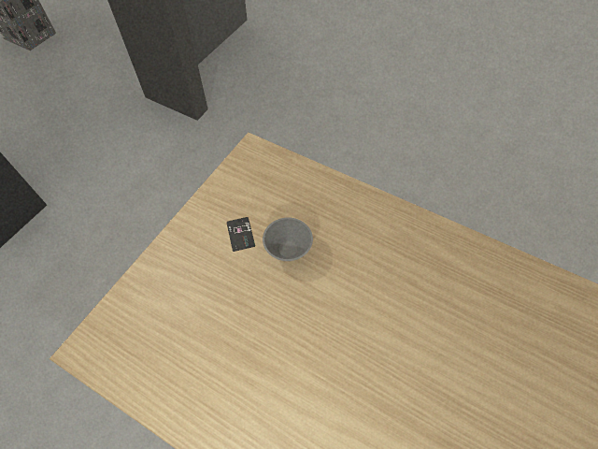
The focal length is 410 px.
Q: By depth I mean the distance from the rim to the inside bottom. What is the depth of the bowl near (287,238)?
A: 48 millimeters
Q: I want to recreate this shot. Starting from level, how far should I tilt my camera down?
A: 58 deg
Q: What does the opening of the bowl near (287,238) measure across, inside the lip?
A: 102 millimeters
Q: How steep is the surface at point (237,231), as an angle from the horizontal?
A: 0 deg
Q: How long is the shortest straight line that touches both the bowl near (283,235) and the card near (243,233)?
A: 44 millimeters
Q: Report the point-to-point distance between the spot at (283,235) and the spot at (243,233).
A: 99 millimeters
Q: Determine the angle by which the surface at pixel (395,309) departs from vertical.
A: 90 deg
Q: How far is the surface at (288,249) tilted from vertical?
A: 90 deg
